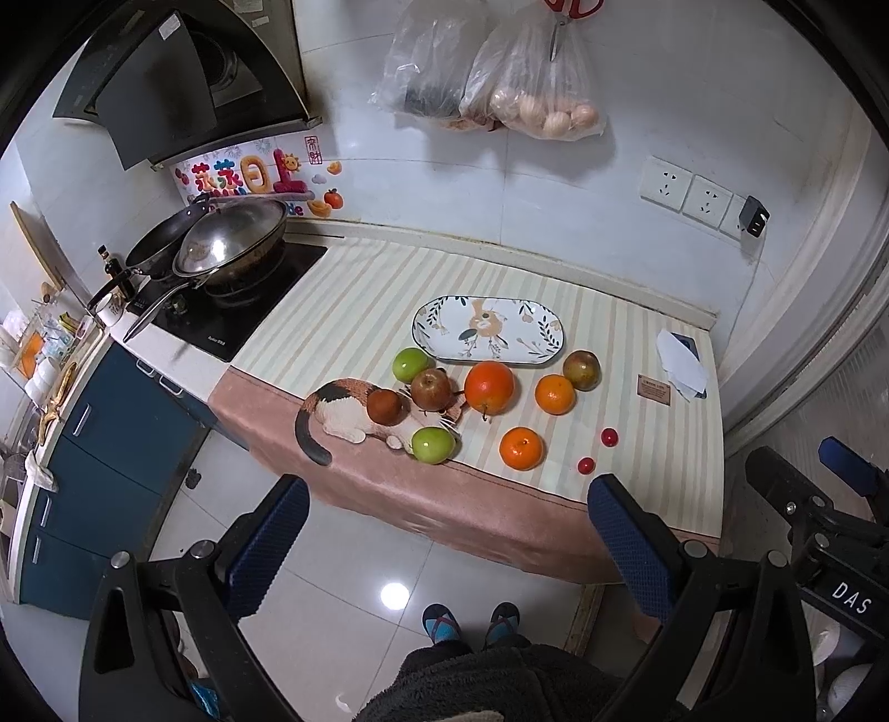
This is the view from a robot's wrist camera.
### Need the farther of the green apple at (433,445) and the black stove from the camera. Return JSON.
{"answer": "black stove"}

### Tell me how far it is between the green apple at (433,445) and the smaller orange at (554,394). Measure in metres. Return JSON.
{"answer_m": 0.198}

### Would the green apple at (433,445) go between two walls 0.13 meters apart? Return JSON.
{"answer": true}

